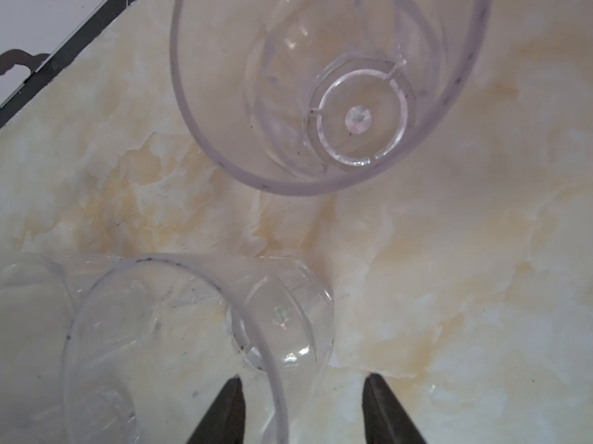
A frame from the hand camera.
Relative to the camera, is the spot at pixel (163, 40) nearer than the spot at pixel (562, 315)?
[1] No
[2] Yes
1

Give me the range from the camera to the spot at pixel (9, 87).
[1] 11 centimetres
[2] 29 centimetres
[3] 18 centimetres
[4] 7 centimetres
2

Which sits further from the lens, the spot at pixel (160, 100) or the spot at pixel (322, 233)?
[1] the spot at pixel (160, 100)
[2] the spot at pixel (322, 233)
1

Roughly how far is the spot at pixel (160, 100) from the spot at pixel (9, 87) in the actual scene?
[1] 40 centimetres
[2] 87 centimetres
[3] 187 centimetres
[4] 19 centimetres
4

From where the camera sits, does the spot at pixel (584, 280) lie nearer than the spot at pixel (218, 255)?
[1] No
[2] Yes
2

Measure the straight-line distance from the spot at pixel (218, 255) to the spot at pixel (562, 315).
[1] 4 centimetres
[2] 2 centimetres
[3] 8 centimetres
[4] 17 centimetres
4

